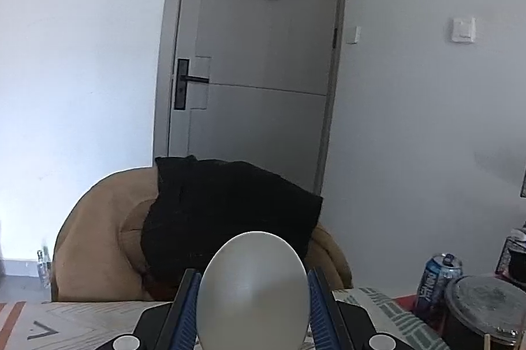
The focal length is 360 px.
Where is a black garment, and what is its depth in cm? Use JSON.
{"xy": [209, 203], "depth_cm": 57.6}
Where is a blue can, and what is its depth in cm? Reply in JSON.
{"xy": [443, 268], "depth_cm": 47.3}
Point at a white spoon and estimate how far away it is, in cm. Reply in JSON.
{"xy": [253, 294], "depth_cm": 11.7}
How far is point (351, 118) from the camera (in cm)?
161.3
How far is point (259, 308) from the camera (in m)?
0.114
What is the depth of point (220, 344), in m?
0.110
